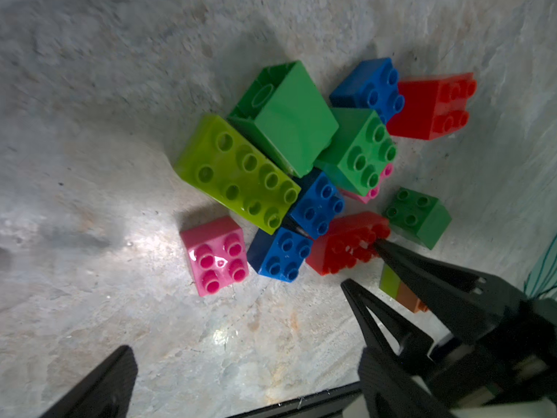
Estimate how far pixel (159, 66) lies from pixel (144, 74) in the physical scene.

0.3 inches

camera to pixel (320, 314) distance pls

9.4 inches

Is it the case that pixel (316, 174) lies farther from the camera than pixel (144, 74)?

Yes

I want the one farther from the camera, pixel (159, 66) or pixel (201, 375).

Pixel (201, 375)

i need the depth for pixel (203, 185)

4.3 inches

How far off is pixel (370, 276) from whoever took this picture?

10.4 inches

